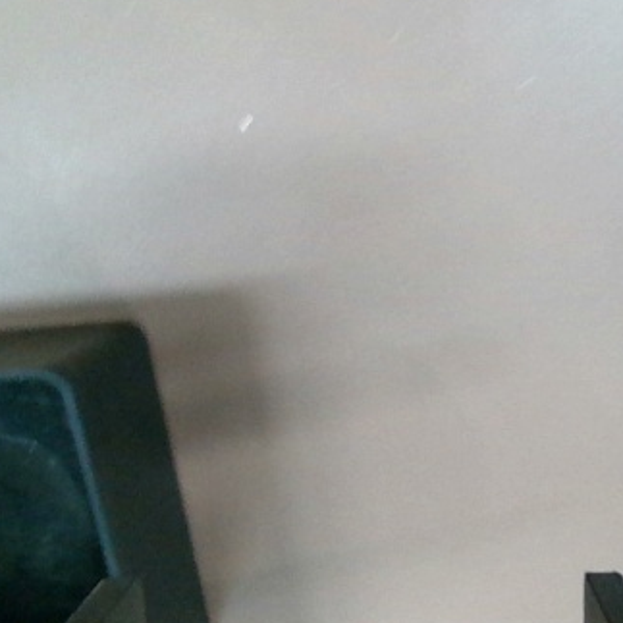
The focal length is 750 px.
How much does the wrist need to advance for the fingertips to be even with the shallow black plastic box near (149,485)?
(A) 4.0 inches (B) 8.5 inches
B
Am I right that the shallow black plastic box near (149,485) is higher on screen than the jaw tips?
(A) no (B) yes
B
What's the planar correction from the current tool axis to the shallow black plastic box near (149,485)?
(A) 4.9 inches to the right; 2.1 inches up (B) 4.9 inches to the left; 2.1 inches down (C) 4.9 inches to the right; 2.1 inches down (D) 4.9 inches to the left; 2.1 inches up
B
